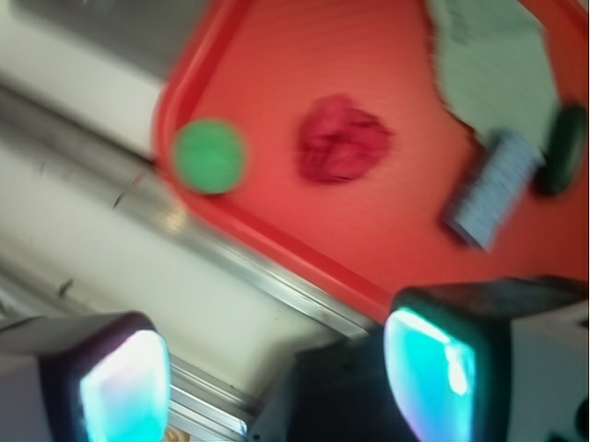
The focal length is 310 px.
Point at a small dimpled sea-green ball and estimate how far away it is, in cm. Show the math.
Position in the image: (212, 156)
Endpoints: (208, 121), (208, 193)
Span in pixels = 193 - 121 = 72 px
Real span: about 4.7 cm
Depth = focal length * real span / span in pixels = 310 * 4.7 / 72 = 20.2 cm
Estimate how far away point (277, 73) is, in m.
0.21
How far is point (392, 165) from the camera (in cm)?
22.0
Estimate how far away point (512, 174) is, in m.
0.20
